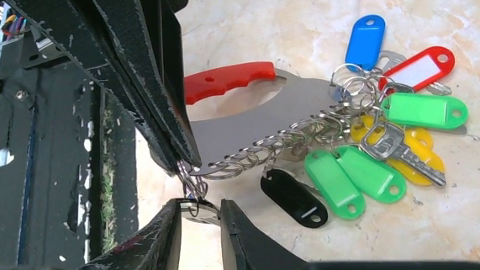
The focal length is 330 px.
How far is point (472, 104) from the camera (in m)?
0.206
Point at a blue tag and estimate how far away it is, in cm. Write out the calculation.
Position in the image: (368, 29)
Opposite edges: (351, 37), (381, 45)
Size in the image = √((381 − 351)² + (45 − 37)²) = 31 px
Actual size ≈ 2.1 cm
Distance from the camera = focal length × actual size ÷ size in the image = 330 × 2.1 ÷ 31 = 22.4 cm
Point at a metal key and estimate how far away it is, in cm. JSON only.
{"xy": [391, 146], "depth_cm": 20.5}
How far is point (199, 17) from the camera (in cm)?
29.7
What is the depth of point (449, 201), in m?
0.192
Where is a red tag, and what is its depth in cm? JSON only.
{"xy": [430, 65], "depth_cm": 21.8}
